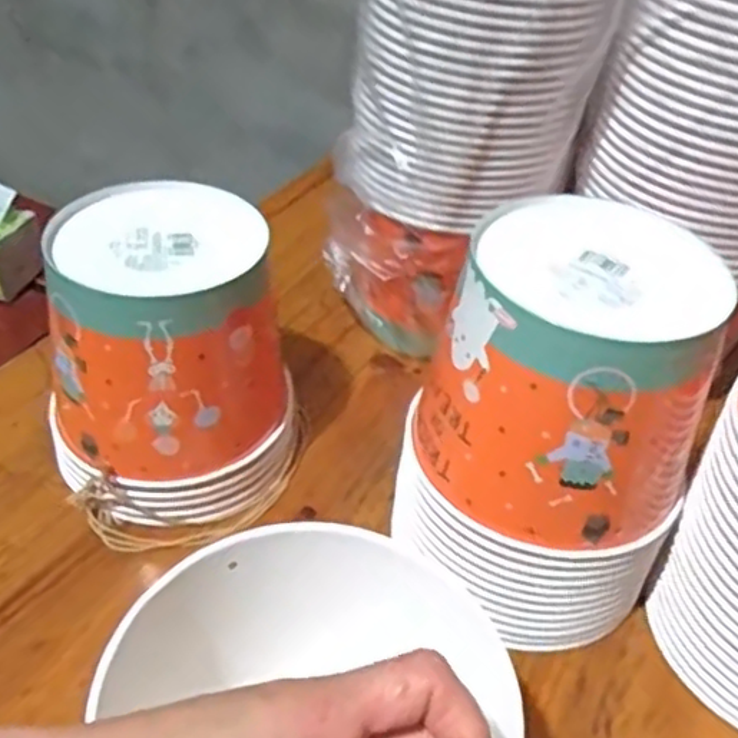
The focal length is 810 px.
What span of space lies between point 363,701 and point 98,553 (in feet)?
1.031

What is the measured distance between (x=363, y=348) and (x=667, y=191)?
273 millimetres

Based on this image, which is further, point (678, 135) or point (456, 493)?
point (678, 135)

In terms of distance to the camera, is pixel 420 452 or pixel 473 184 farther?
pixel 473 184

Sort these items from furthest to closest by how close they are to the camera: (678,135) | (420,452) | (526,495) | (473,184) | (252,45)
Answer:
1. (252,45)
2. (473,184)
3. (678,135)
4. (420,452)
5. (526,495)

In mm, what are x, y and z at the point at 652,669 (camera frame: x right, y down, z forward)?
(168, 178, 483)

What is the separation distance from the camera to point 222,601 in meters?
0.361

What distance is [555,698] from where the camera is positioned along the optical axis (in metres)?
0.466

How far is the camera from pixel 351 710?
25.3cm

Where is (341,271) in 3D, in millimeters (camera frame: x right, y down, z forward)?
(-23, -82, 678)

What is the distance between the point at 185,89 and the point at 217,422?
0.756 m

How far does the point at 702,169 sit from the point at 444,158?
169 mm

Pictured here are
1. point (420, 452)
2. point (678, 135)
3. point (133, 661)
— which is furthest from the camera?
point (678, 135)

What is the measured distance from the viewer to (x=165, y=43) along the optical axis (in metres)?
1.102

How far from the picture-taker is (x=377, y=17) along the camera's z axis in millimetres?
531

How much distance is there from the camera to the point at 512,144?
551 mm

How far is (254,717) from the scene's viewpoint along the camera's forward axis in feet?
0.804

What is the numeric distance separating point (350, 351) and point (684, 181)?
0.294 m

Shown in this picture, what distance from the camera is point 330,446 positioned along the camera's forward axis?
0.600 metres

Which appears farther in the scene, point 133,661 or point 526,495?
point 526,495

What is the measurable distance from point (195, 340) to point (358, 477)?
0.174 m

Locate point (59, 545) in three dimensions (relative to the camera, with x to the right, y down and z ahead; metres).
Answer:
(-0.196, 0.112, 0.519)

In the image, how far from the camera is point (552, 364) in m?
0.373
